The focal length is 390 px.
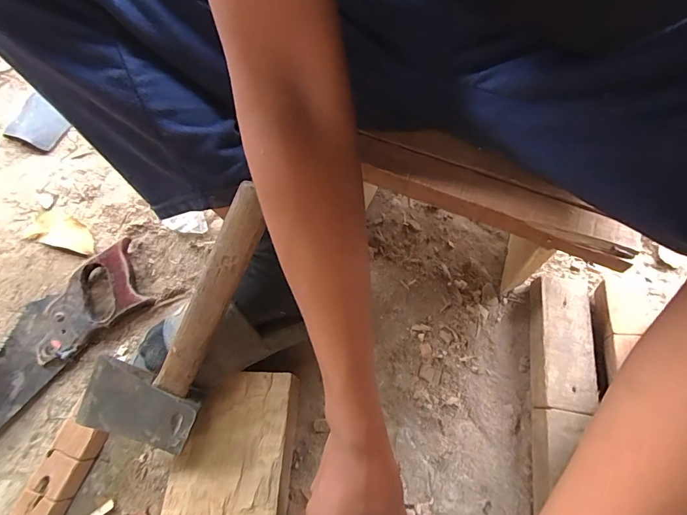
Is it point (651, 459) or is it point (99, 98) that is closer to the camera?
point (651, 459)

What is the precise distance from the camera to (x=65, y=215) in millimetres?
551

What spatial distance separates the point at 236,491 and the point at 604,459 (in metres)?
0.315

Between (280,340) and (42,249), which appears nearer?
(280,340)

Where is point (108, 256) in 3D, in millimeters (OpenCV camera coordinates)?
(-303, -1, 499)

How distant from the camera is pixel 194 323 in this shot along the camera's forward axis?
35.0 centimetres

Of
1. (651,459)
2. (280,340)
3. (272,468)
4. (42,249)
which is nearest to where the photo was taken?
(651,459)

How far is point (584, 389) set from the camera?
418 mm

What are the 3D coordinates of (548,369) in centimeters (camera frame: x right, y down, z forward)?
(22.4, 12.3, 42.8)

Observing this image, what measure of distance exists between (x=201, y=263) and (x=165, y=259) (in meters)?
0.052

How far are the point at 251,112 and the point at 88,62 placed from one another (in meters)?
0.188

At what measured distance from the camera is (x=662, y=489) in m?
0.183

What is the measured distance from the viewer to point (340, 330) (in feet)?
0.843

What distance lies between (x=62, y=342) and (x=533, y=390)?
559 millimetres

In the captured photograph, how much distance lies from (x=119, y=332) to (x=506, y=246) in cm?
51.3

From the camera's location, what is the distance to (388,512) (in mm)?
290

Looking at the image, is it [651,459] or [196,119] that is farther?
[196,119]

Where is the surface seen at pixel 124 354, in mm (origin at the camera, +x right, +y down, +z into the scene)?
(-275, 122, 484)

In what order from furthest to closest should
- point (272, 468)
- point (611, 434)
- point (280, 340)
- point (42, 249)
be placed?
point (42, 249) > point (280, 340) > point (272, 468) > point (611, 434)

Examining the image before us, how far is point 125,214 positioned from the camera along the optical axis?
0.548 metres

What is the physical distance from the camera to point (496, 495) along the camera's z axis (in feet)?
1.360

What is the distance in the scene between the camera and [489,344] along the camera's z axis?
1.547ft

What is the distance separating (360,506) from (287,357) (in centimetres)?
20.1
